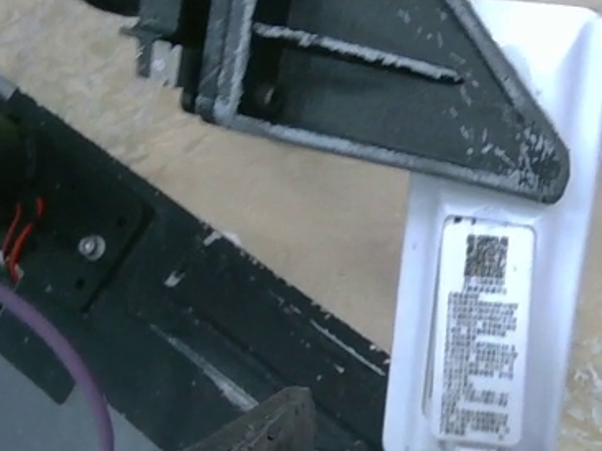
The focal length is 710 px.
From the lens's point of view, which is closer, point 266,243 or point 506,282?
point 506,282

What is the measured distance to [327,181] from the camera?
372 millimetres

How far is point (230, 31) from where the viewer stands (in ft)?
0.555

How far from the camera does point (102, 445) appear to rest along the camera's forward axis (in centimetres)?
36.3

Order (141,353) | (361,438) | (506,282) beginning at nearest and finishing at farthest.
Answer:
(506,282) < (361,438) < (141,353)

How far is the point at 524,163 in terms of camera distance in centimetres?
16.2

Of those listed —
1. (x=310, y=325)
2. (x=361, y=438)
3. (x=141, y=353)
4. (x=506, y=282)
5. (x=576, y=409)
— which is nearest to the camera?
(x=506, y=282)

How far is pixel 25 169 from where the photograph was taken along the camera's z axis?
44.1 cm

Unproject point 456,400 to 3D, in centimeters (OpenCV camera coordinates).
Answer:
(3.9, 4.5, 17.7)

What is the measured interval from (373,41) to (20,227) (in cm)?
32.0

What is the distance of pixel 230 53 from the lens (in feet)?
0.556

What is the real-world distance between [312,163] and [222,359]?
0.364ft

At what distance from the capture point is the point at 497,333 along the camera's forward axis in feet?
0.565

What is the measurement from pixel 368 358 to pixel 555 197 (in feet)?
0.656

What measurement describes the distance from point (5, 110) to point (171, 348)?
0.578ft

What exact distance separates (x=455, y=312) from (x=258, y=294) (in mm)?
211

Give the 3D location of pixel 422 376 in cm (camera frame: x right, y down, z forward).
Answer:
(3.2, 4.0, 18.6)

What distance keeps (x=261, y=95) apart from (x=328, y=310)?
0.197m

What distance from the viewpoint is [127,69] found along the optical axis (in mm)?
443

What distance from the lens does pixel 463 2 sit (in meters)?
0.162

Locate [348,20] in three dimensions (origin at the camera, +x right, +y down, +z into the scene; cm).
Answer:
(1.2, -4.8, 17.3)

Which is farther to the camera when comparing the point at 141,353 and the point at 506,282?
the point at 141,353

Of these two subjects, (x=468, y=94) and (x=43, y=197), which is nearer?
(x=468, y=94)
